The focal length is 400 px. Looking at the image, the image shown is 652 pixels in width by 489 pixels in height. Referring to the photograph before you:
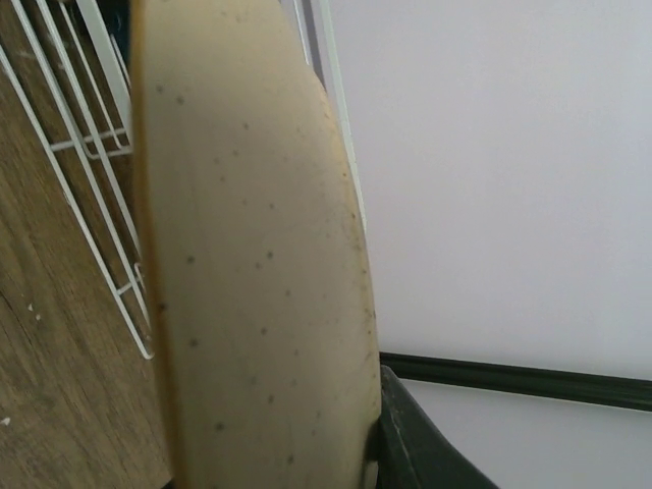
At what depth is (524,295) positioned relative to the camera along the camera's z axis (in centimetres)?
54.0

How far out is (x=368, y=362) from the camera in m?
0.081

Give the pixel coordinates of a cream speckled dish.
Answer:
[255,265]

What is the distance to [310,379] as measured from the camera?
6.4 centimetres

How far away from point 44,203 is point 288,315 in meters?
0.279

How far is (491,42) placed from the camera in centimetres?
41.1

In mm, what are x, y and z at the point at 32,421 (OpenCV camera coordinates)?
(-193, 117, 260)

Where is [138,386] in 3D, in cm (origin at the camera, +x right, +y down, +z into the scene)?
(-15.8, 12.1, 33.5)

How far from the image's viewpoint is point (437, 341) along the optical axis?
0.638 m

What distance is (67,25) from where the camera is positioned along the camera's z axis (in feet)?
0.926

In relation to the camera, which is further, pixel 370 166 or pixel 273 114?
pixel 370 166

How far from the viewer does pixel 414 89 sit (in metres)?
0.466

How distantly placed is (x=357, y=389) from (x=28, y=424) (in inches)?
11.29

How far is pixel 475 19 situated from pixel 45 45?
0.386 metres

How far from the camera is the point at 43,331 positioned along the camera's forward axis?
0.267m

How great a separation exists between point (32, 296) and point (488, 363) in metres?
0.599

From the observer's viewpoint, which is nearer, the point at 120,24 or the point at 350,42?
the point at 120,24

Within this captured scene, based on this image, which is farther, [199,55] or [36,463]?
[36,463]
